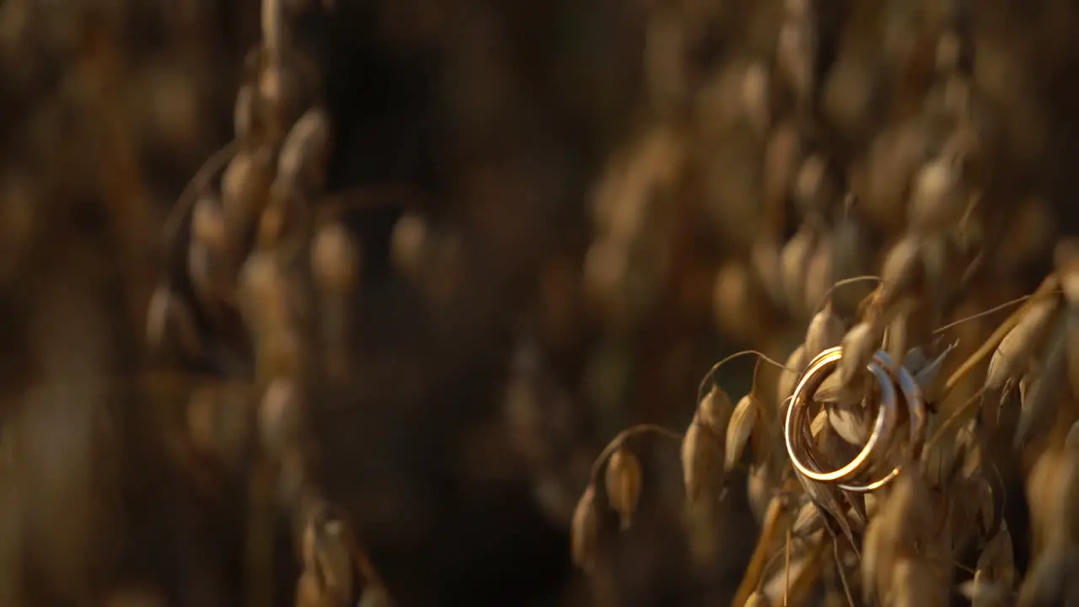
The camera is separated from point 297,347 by 40.5 cm.
